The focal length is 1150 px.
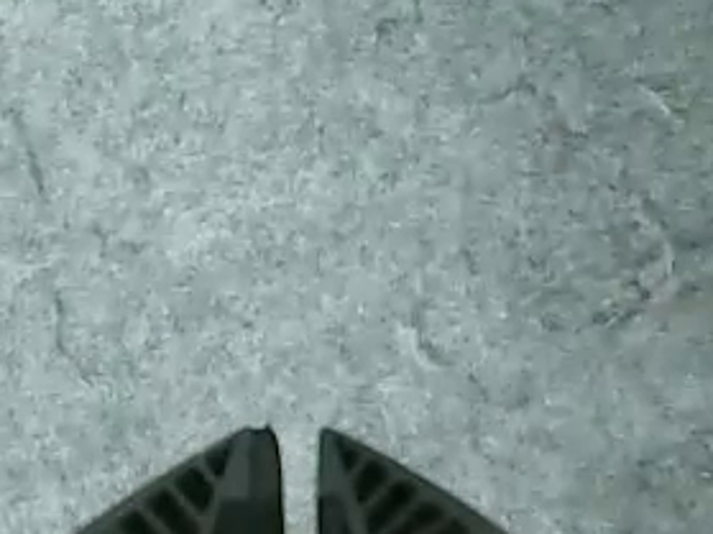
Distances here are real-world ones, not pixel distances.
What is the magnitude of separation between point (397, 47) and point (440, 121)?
0.070 ft

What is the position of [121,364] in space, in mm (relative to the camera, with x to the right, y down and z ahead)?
(-60, 25, 293)

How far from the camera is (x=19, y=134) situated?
0.978 ft

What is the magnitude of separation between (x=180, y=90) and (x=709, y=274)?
5.42 inches

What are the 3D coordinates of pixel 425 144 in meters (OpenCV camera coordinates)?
(0.017, -0.030, 0.284)

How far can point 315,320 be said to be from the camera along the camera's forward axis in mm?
287

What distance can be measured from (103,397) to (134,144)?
6.5 centimetres

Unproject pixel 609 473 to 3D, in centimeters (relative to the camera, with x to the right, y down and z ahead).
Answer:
(6.0, 4.9, 27.6)

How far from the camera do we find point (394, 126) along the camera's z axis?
28.5cm

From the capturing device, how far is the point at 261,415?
11.34 inches

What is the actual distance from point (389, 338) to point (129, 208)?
0.075 metres

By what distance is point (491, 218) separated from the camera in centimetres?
28.1

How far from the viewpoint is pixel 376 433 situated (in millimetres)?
284

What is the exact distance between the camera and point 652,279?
0.276 metres

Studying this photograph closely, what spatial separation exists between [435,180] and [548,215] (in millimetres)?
29

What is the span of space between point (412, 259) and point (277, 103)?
0.170 ft

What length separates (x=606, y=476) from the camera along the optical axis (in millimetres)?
277

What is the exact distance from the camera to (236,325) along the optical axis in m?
0.290
